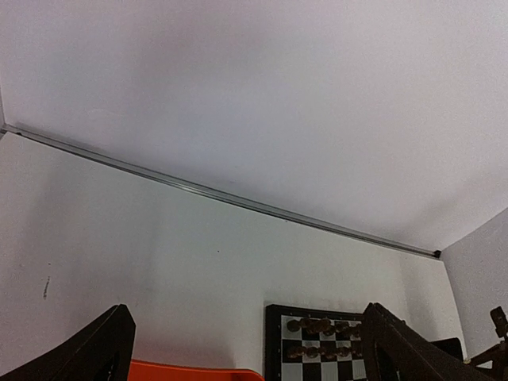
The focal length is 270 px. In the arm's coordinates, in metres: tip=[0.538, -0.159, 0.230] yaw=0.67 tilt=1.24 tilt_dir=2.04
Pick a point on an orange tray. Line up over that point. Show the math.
Orange tray: at (141, 371)
Where the gripper would land: (140, 356)
Gap right in the image ≈ 0.003 m
Gap up in the image ≈ -0.016 m
Image right, in the arm's axes = (cos(yaw), sin(yaw)) = (cos(0.67), sin(0.67)) = (0.784, 0.621)
Image up, in the arm's axes = (-sin(yaw), cos(yaw)) = (-0.621, 0.784)
Move = gap right × image right + gap up × image up = 0.003 × (0.784, 0.621) + (-0.016) × (-0.621, 0.784) = (0.012, -0.011) m
New position = tip + move = (0.538, -0.159) + (0.012, -0.011) = (0.550, -0.170) m
Length of the move = √(0.012² + (-0.011)²) = 0.016 m
Lined up before the move (within 0.02 m)? 0.016 < 0.02, so yes
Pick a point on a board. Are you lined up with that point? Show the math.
Board: at (281, 368)
Where the gripper would land: (140, 356)
Gap right in the image ≈ 0.164 m
Gap up in the image ≈ 0.000 m
Image right, in the arm's axes = (cos(yaw), sin(yaw)) = (cos(0.67), sin(0.67)) = (0.784, 0.621)
Image up, in the arm's axes = (-sin(yaw), cos(yaw)) = (-0.621, 0.784)
Move = gap right × image right + gap up × image up = 0.164 × (0.784, 0.621) + 0.000 × (-0.621, 0.784) = (0.129, 0.102) m
New position = tip + move = (0.538, -0.159) + (0.129, 0.102) = (0.667, -0.057) m
Length of the move = √(0.129² + 0.102²) = 0.164 m
Lined up (within 0.02 m)? 0.164 ≥ 0.02, so no
